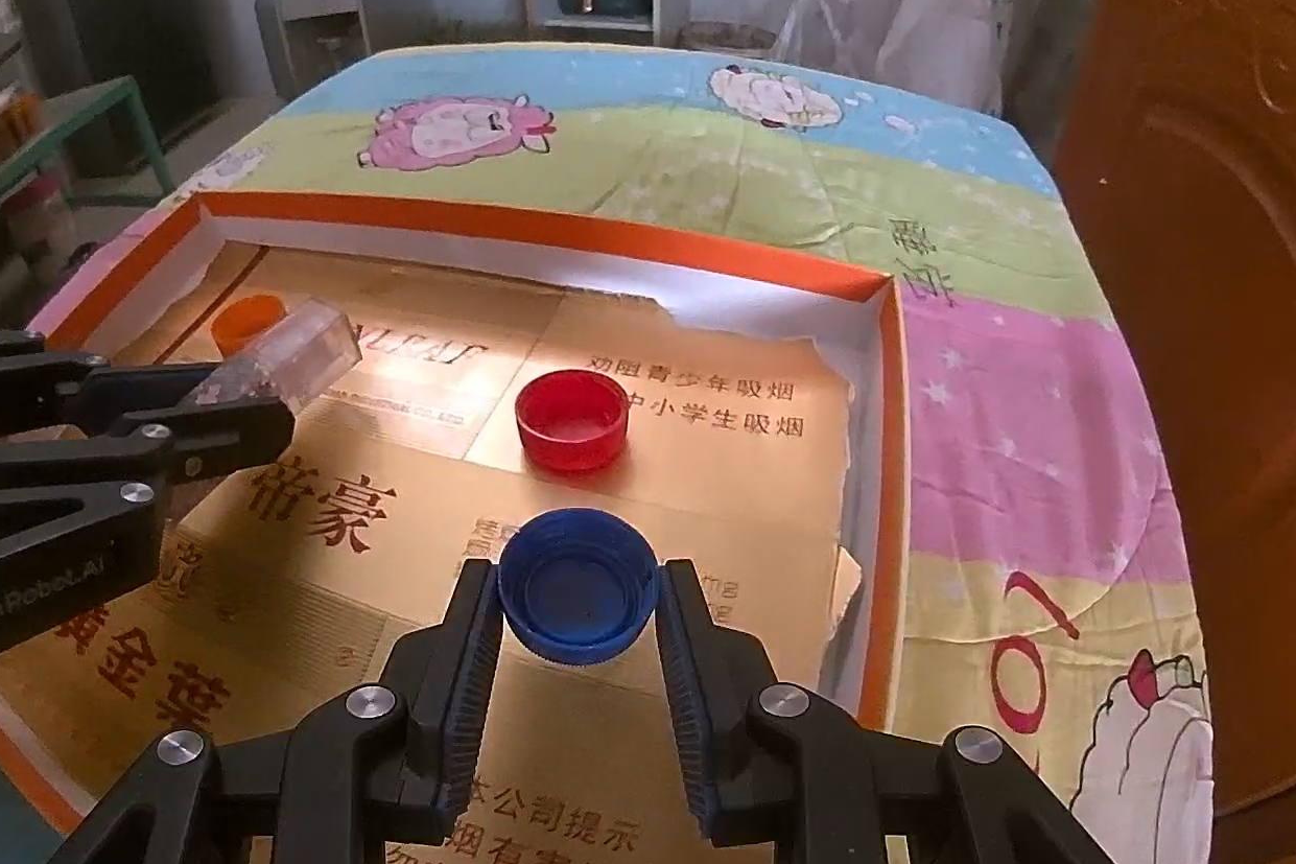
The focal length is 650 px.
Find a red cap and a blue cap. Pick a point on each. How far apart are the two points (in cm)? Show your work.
Red cap: pixel (569, 415), depth ~ 18.4 cm
Blue cap: pixel (574, 575), depth ~ 13.0 cm
Offset across the image ~ 3.3 cm
Depth offset = 18.4 - 13.0 = 5.4 cm
Straight-line distance = sqrt(offset across the image**2 + depth offset**2) = sqrt(3.3**2 + 5.4**2) = 6.3 cm
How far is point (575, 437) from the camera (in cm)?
18.1
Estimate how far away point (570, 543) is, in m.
0.13
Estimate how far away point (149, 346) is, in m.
0.23
